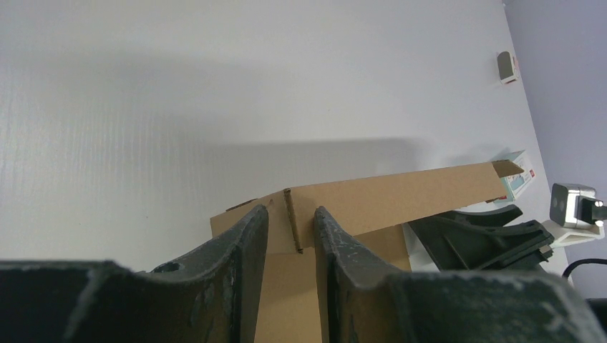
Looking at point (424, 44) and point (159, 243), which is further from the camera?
point (424, 44)

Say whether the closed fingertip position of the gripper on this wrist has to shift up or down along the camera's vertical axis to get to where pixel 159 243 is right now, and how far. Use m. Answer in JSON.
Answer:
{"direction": "down", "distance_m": 0.035}

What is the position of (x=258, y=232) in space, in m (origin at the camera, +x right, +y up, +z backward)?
(-0.017, -0.023, -0.120)

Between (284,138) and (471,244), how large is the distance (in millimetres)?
216

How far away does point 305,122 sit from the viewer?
32.6cm

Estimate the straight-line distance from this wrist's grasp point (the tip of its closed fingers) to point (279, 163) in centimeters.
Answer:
15.3

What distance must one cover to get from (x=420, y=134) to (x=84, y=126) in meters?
0.386

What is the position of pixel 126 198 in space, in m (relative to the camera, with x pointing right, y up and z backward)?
(-0.128, -0.018, -0.223)

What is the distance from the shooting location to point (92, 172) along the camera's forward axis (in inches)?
8.45

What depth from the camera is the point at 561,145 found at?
26.32 inches

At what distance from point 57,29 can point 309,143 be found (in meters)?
0.223

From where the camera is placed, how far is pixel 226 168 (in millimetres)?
269

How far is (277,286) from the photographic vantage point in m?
0.272

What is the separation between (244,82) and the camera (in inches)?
11.63

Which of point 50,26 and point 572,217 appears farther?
point 572,217

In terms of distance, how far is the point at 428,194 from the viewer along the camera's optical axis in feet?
0.648

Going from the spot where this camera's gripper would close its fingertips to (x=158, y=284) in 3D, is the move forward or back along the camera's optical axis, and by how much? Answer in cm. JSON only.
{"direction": "back", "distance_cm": 10.7}

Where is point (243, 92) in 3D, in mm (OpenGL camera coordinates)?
(-56, 77, -293)

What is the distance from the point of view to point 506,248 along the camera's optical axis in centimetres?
29.3

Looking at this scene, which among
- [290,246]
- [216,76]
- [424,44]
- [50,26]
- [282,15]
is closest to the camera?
[290,246]

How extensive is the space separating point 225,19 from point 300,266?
0.248 meters

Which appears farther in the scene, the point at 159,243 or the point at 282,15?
the point at 282,15

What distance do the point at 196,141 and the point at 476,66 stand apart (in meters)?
0.546

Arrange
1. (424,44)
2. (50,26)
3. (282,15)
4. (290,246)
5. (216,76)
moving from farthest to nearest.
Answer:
(424,44), (282,15), (216,76), (50,26), (290,246)

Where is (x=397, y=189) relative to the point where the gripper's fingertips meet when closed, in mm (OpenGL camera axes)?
(63, 8, -36)

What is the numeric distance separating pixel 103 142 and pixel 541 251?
1.250 ft

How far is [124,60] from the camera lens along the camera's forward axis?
9.50 inches
